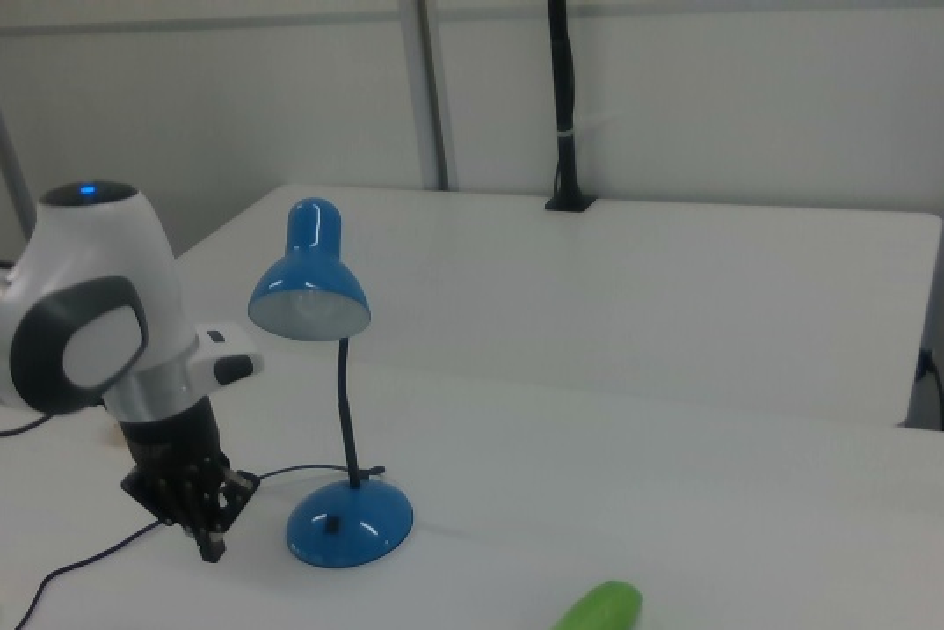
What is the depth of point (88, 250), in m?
0.743
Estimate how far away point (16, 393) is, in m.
0.716
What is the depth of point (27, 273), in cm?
72.8
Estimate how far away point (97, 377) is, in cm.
74.0
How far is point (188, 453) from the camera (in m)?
0.872
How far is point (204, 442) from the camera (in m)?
0.881
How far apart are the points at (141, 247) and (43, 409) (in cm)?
13.7
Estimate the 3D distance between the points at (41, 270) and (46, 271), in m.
0.004
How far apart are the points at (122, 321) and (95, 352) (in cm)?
3.1
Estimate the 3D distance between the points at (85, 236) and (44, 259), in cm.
3.2
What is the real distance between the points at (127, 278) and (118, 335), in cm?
4.6
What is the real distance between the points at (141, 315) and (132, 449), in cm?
14.5
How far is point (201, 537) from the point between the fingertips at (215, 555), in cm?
3.2
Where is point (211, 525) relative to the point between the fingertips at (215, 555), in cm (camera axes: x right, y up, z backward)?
0.5, 3.1, 3.7
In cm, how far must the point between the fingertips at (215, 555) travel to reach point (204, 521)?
5.6
